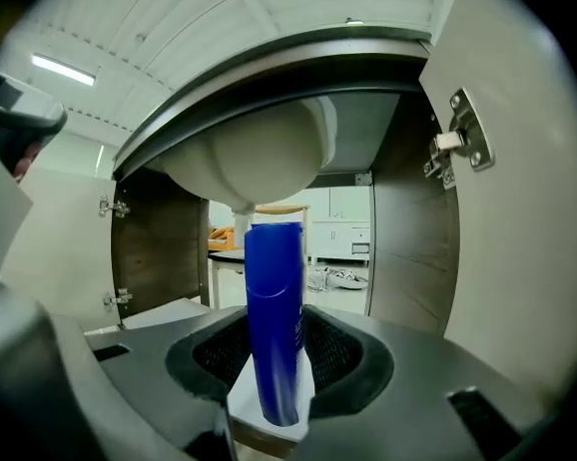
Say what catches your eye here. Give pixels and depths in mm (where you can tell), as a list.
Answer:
- blue bottle (275, 279): 81 mm
- sink basin (252, 150)

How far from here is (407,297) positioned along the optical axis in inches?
7.46

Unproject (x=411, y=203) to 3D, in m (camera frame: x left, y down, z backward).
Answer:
(-0.186, -0.042, -0.190)

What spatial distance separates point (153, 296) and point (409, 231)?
2.426 feet

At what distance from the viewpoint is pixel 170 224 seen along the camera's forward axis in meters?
0.491

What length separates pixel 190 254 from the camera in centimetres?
58.0

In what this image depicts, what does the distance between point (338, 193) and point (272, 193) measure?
280.7 cm

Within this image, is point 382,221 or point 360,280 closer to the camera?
point 382,221

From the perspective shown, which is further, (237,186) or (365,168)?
(365,168)

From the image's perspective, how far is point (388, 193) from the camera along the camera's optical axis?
296mm

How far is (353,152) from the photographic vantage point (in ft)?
1.176

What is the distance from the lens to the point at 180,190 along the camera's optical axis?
531 mm

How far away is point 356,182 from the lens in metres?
0.483

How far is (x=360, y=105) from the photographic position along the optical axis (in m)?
0.197

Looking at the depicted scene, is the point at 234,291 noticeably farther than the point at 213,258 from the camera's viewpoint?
Yes

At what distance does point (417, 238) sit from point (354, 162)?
32.4 centimetres

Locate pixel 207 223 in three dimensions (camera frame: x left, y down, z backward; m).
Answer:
(0.391, -0.037, -0.666)

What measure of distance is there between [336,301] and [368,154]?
1095 mm
